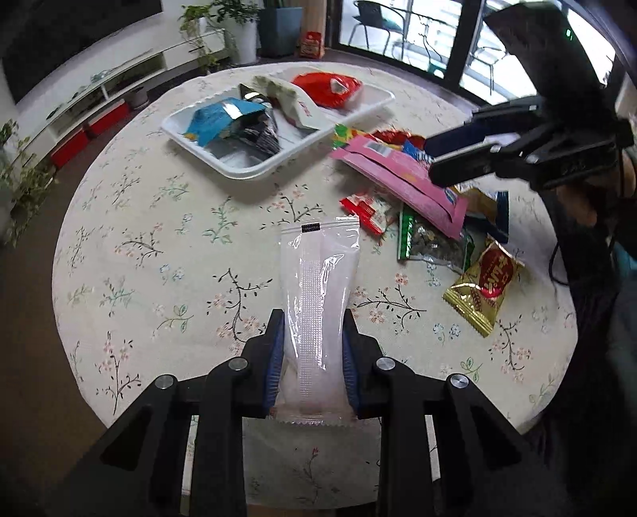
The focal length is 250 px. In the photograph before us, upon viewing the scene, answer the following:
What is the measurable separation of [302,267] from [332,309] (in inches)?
1.06

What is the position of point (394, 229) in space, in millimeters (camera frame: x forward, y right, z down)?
(215, 76, -25)

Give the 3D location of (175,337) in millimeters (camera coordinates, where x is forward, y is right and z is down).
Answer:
(161, -104, 63)

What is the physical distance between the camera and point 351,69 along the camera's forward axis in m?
0.42

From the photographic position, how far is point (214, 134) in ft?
0.77

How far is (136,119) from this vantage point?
342 mm

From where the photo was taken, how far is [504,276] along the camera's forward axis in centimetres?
17.6

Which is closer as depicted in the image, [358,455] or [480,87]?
[358,455]

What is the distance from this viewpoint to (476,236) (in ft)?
0.70

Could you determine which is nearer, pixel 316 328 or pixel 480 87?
pixel 316 328

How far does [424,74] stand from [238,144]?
2.65m

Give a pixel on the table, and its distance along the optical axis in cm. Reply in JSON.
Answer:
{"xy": [131, 254], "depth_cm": 19.7}

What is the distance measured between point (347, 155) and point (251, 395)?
206 millimetres

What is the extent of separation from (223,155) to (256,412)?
10.95 inches

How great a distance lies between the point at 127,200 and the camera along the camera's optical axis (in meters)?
0.23

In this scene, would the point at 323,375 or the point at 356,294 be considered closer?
the point at 323,375

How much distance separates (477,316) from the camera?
172 mm

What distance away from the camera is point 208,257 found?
0.20 m
